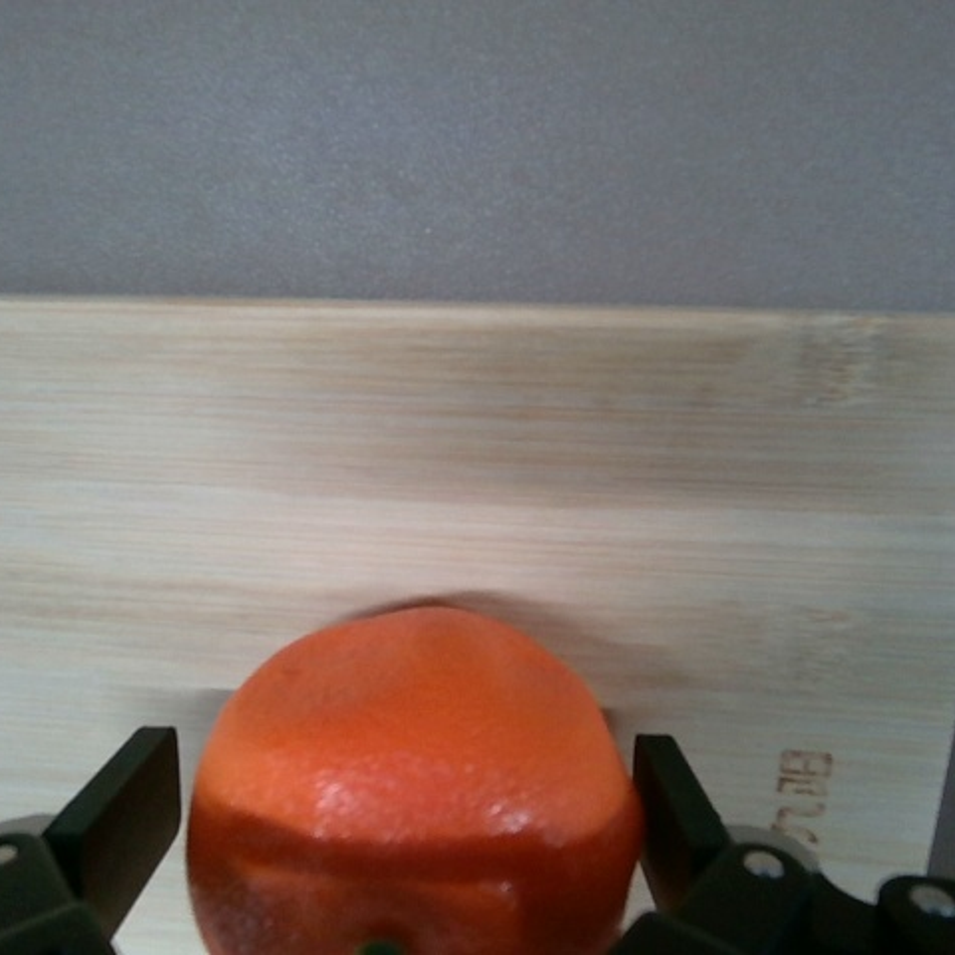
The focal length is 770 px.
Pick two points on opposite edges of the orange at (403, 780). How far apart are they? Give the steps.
Actual span ≈ 6.9 cm
Opposite edges: (195, 780), (629, 780)
Span in pixels = 629 - 195 = 434 px
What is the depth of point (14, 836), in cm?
10.8
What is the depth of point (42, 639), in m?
0.166
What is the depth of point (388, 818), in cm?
11.0
